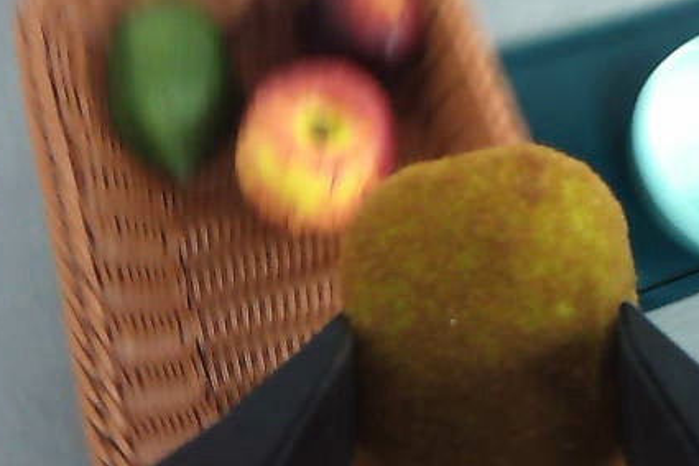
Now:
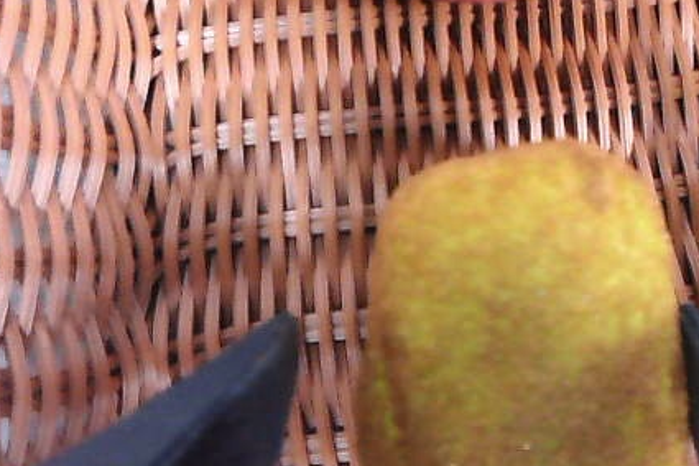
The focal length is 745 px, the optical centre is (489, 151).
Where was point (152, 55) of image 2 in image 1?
[185, 277]
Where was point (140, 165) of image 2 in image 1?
[190, 331]
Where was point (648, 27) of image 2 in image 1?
hidden
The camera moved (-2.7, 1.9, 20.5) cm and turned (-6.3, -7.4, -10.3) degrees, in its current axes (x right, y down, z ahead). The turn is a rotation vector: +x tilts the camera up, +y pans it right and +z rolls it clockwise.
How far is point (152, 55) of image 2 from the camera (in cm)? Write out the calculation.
Match in image 1: (185, 277)
Lens distortion: small
Corrected for the turn = (185, 277) rotated by (6.3, 7.4, 10.3) degrees = (285, 146)
Shift in x = 285 - 152 = 133 px
Pixels from centre = 285 - 489 = -204 px
Depth = (focal length * move right - pixels from centre * move ahead) / shift = (745 * (-2.7) - (-204) * 20.5) / 133 = (-2011.5 - (-4182)) / 133 = 2170.5 / 133 = 16.3 cm
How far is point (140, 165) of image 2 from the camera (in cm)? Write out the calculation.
Match in image 1: (190, 331)
Lens distortion: small
Corrected for the turn = (190, 331) rotated by (6.3, 7.4, 10.3) degrees = (282, 196)
Shift in x = 282 - 140 = 142 px
Pixels from centre = 282 - 489 = -207 px
Depth = (focal length * move right - pixels from centre * move ahead) / shift = (745 * (-2.7) - (-207) * 20.5) / 142 = (-2011.5 - (-4243.5)) / 142 = 2232 / 142 = 15.7 cm
